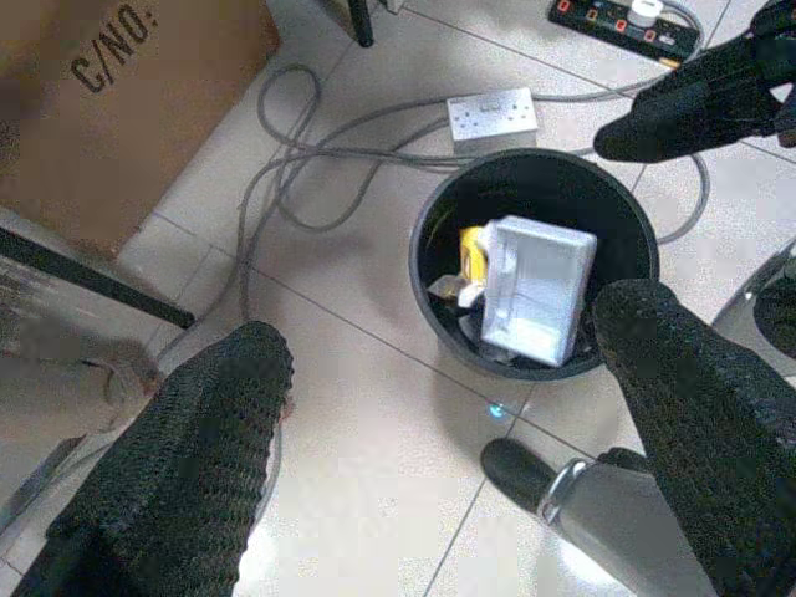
[INFO] bin pixel: (438, 218)
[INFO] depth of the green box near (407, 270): Not in this picture.
[INFO] white box pixel: (535, 292)
